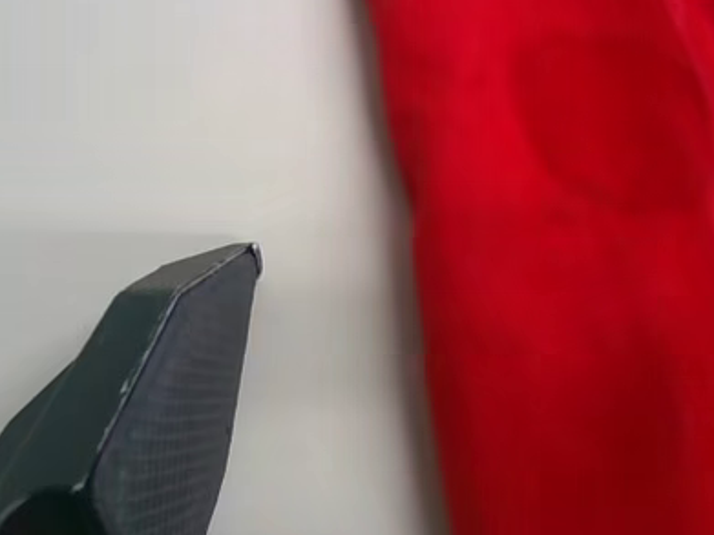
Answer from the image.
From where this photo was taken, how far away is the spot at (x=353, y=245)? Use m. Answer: 0.119 metres
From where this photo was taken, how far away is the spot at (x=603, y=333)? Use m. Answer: 0.103 metres
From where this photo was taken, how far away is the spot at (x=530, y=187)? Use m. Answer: 0.111 metres
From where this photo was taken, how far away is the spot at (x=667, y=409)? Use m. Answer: 0.098 metres
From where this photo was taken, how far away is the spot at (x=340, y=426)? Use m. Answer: 0.105 metres
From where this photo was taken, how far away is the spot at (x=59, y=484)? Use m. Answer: 0.059 metres
